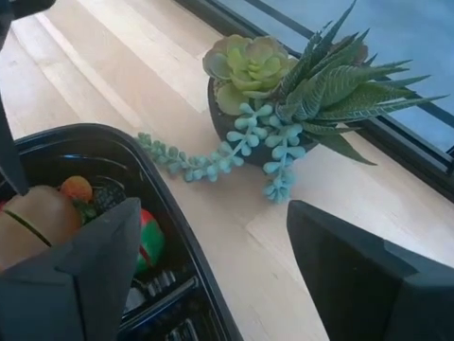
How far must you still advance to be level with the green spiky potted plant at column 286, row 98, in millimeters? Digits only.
112
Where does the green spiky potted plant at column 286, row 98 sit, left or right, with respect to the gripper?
right
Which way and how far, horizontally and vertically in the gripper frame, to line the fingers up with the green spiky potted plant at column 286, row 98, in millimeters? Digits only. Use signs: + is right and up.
56, 28
